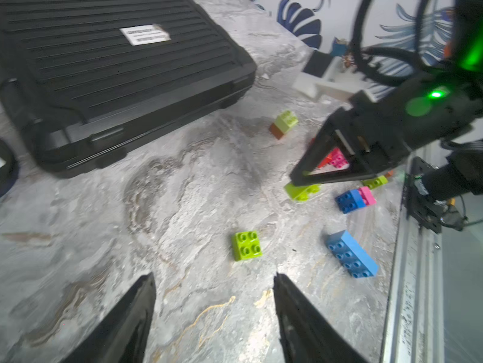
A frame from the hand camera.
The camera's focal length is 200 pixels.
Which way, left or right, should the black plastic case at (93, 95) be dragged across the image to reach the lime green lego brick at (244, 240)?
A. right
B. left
A
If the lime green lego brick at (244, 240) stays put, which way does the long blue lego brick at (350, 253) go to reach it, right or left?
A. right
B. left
B
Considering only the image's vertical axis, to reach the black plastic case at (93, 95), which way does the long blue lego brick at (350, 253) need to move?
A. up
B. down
A
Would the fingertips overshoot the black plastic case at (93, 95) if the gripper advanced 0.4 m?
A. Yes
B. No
A
